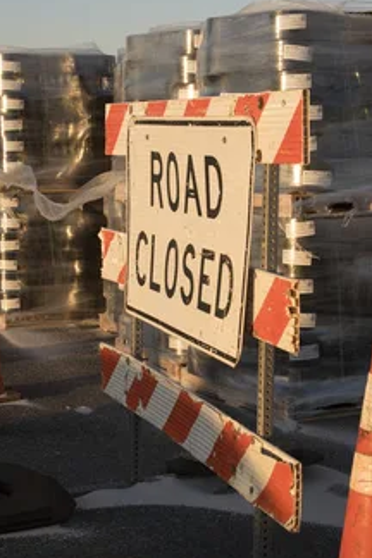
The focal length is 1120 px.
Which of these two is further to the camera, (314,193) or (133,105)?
(314,193)

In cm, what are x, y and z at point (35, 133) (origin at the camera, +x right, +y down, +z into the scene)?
(-138, -133, 1016)

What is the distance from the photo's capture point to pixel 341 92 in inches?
278

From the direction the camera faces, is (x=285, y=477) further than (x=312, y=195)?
No

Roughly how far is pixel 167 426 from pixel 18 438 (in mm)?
2042

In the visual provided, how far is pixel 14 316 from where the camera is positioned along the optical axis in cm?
1014

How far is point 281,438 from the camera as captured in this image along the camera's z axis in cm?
686

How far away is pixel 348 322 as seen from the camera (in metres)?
7.30

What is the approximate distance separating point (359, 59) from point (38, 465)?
10.6ft

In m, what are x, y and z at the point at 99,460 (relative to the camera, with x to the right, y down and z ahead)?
(-0.49, 1.02, 6.32)

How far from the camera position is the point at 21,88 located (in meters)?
10.0

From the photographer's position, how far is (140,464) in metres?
6.23

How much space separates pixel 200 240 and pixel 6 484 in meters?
1.83

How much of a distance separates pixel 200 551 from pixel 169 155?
69.0 inches

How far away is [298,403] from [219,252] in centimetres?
290

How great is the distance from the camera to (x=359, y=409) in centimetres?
736

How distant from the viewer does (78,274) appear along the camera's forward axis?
10462 mm

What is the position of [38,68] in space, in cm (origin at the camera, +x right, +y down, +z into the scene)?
(-135, -193, 1014)

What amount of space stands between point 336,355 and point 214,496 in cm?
189

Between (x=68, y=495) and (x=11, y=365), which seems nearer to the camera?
(x=68, y=495)

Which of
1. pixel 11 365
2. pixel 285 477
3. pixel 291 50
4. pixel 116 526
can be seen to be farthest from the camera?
pixel 11 365

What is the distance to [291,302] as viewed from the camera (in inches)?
158

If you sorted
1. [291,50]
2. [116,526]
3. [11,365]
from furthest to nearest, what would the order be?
[11,365]
[291,50]
[116,526]
